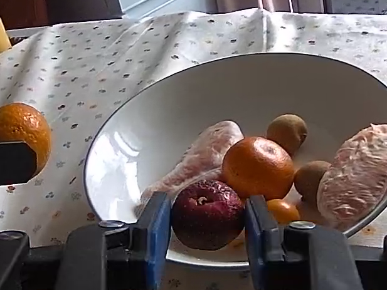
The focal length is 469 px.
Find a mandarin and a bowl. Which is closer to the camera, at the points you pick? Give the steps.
Mandarin: at (258, 168), depth ≈ 26.2 cm
Bowl: at (261, 68), depth ≈ 36.9 cm
Compare the depths: 26.2 < 36.9
Closer: mandarin
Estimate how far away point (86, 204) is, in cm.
31.0
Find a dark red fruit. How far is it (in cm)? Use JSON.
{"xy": [207, 213], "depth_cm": 12.4}
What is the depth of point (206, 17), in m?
0.55
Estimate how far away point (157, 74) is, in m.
0.44
